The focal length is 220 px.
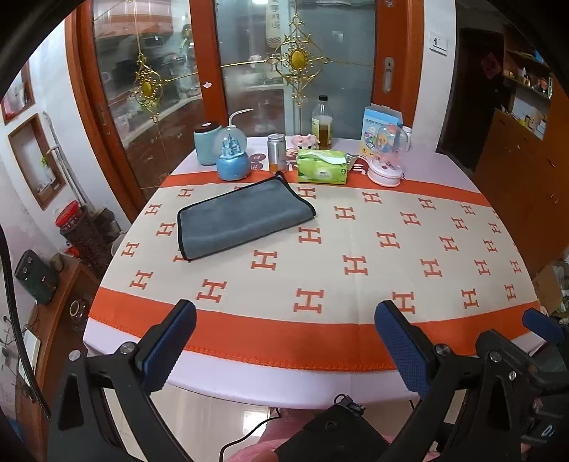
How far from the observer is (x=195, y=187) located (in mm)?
606

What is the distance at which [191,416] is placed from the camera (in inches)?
29.02

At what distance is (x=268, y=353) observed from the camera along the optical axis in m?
0.302

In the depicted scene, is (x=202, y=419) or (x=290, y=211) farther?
(x=202, y=419)

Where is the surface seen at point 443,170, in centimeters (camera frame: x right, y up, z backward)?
(64.0, 28.2, -66.6)

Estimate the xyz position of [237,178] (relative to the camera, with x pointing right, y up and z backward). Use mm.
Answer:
(-131, 179, -603)

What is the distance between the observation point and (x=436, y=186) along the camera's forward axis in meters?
0.583

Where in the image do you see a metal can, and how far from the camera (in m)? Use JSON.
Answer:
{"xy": [276, 152], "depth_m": 0.581}

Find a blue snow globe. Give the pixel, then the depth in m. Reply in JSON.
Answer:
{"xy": [233, 158], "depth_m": 0.567}

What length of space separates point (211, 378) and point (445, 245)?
0.556 metres

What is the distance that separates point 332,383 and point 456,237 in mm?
464

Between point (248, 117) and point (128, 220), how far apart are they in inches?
45.46

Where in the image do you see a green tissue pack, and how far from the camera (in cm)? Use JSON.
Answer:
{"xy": [322, 170], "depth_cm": 54.8}

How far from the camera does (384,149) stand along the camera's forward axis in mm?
523

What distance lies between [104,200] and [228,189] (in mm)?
1267

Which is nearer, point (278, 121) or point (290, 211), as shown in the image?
point (290, 211)

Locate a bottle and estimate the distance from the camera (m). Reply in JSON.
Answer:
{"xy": [322, 124], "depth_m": 0.659}

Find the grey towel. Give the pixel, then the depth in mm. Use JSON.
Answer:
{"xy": [242, 216], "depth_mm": 487}

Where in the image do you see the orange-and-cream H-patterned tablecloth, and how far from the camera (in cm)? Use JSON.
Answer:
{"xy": [356, 263], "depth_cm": 40.5}

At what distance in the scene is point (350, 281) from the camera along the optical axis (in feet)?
1.248

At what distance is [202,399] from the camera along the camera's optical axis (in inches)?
31.72

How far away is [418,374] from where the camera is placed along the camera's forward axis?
6.2cm

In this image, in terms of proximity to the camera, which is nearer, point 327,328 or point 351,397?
point 351,397
